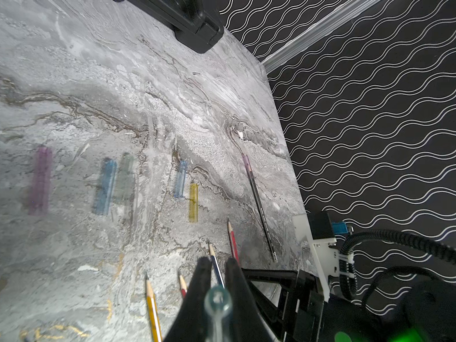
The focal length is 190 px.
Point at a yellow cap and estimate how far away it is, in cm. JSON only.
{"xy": [193, 203], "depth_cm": 24.8}
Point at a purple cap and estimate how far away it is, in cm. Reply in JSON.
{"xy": [246, 161], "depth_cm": 38.6}
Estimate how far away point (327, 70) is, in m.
0.626
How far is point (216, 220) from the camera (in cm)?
27.5
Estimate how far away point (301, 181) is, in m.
0.649
